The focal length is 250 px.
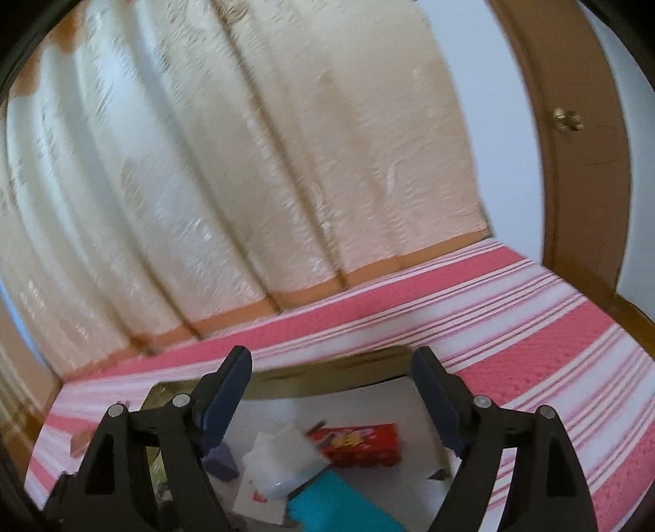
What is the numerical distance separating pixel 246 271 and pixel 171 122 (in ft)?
0.78

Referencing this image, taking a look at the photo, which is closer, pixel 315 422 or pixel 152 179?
pixel 315 422

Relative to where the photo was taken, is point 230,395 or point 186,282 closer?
point 230,395

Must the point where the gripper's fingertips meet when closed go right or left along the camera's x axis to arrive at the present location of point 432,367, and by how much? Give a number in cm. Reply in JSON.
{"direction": "right", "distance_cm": 3.6}

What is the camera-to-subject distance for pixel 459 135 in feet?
0.86

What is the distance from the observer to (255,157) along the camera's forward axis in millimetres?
261

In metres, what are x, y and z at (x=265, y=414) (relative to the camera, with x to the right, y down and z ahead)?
(-0.062, 0.129, 0.214)

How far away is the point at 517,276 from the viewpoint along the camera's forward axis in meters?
0.27

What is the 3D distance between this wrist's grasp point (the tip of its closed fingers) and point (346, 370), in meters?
0.08

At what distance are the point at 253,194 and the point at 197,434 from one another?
0.29 meters

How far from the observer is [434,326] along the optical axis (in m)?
0.26

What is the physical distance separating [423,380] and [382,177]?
0.884ft

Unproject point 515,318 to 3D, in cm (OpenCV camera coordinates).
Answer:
(20.0, 4.0, 21.6)

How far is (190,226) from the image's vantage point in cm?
28.7

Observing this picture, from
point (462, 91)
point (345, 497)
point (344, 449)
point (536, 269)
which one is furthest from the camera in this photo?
point (462, 91)

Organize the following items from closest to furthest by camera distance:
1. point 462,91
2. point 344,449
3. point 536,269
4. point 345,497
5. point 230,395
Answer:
point 230,395, point 345,497, point 344,449, point 536,269, point 462,91

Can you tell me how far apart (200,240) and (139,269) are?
12.9 cm

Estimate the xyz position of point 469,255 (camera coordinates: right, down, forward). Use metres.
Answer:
(0.216, -0.040, 0.346)

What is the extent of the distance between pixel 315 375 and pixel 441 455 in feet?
0.41

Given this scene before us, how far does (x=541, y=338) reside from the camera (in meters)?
0.18

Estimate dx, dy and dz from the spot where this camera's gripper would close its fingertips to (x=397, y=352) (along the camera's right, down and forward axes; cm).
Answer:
(5.1, 1.8, 5.6)

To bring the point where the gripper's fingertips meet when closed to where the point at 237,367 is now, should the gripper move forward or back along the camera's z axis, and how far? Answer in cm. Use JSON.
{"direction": "back", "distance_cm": 3.7}

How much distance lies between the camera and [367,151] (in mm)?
271

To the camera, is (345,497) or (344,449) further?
(344,449)

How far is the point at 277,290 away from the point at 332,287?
0.08 metres

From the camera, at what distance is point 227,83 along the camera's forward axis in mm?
204

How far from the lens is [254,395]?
22.7 cm
